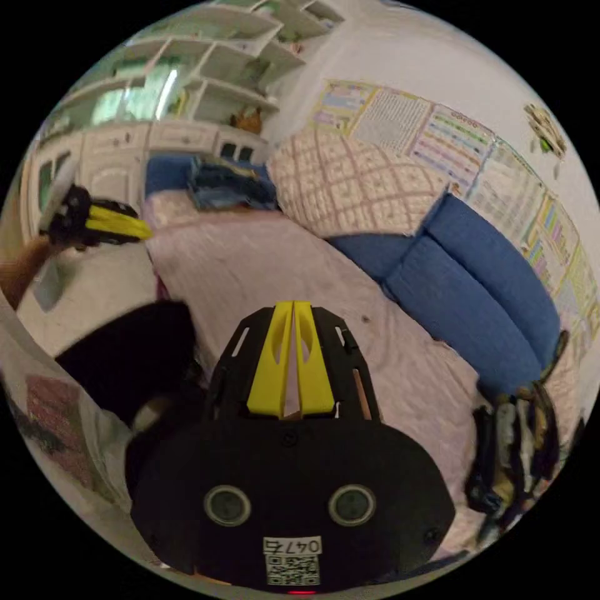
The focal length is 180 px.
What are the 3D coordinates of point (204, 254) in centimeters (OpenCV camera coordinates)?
(-33.6, -17.6, 53.4)

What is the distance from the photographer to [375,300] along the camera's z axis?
74.2cm

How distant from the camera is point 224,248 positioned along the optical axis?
0.592m

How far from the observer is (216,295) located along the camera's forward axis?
0.434m

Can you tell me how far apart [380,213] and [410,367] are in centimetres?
70.1

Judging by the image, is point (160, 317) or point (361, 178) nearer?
point (160, 317)

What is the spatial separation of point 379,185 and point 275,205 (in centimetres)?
62.8

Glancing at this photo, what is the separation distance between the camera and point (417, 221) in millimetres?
700

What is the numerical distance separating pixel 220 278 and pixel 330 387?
1.638 feet

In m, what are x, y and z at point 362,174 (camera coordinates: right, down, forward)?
(0.320, -0.696, 0.756)

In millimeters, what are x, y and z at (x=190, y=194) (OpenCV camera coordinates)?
(-646, -635, 772)

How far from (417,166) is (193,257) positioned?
1.139 metres

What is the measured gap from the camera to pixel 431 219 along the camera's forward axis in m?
0.702

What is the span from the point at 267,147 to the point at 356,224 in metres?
1.491

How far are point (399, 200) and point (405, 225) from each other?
133 millimetres

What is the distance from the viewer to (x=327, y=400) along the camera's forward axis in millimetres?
62

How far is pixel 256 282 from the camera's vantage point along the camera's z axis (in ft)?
1.717

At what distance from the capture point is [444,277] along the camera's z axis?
0.645 m

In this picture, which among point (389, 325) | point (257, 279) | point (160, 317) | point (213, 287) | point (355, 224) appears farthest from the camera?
point (355, 224)

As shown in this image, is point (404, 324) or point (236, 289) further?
point (404, 324)

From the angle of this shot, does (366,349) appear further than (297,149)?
No

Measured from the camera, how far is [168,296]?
40.8 centimetres

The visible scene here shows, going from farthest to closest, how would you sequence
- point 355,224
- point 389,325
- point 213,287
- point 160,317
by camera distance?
point 355,224
point 389,325
point 213,287
point 160,317
